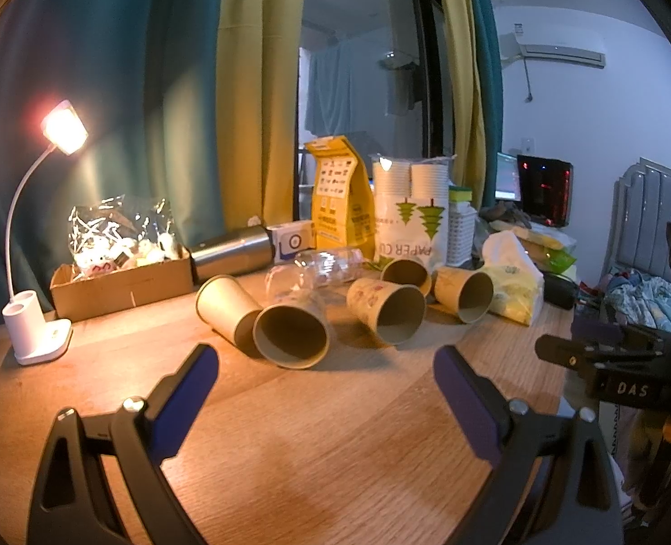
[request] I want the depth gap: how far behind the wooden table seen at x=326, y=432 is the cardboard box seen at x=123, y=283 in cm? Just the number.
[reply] 14.5
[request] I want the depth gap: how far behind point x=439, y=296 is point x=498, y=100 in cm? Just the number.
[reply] 69.6
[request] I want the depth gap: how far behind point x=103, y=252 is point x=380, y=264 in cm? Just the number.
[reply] 22.1
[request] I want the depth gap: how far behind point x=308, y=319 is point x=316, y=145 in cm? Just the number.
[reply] 19.7
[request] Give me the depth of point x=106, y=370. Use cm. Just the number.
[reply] 22.1
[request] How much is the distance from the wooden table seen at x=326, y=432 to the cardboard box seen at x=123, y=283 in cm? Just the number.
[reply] 37.1
